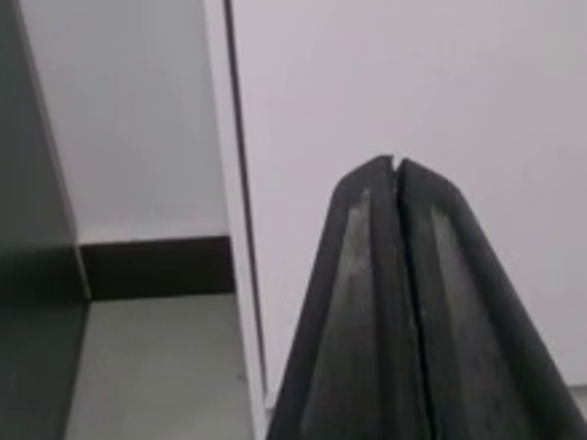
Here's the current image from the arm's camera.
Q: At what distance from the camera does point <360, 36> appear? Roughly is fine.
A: It's roughly 439 millimeters from the lens.
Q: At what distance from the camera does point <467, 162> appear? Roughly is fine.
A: It's roughly 494 millimeters from the lens.
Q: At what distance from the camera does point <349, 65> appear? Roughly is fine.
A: It's roughly 450 millimeters from the lens.
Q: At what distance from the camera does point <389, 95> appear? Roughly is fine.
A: It's roughly 463 millimeters from the lens.
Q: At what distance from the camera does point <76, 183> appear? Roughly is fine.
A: It's roughly 824 millimeters from the lens.
